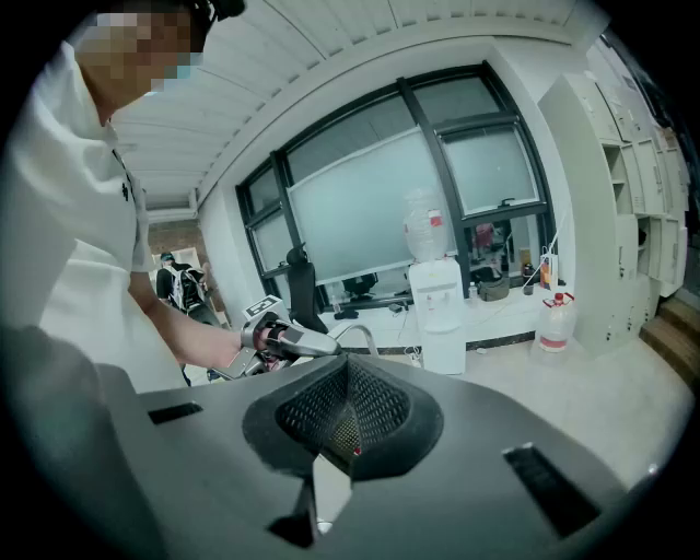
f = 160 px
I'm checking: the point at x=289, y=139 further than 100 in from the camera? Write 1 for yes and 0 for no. 0
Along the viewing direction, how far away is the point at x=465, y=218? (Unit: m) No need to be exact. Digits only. 1.13
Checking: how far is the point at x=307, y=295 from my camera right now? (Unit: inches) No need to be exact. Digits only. 46
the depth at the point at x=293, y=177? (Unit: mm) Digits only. 1565
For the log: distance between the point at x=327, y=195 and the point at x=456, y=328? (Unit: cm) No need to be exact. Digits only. 154
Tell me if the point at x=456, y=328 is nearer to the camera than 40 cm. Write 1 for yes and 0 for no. 0
